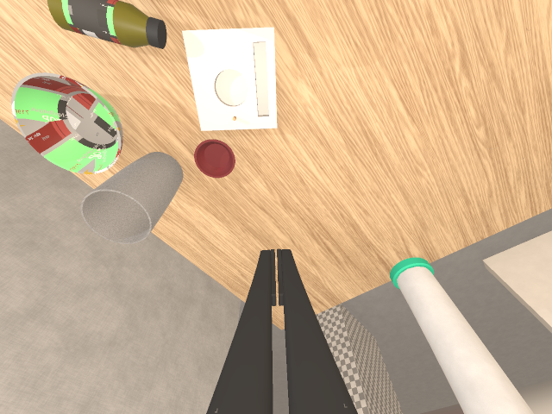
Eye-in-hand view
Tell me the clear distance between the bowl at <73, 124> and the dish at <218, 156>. ~97 mm
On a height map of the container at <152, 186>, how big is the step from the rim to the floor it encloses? ~136 mm
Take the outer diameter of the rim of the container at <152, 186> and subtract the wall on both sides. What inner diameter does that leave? ~78 mm
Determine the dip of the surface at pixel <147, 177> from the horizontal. ~89°
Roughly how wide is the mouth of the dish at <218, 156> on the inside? ~58 mm
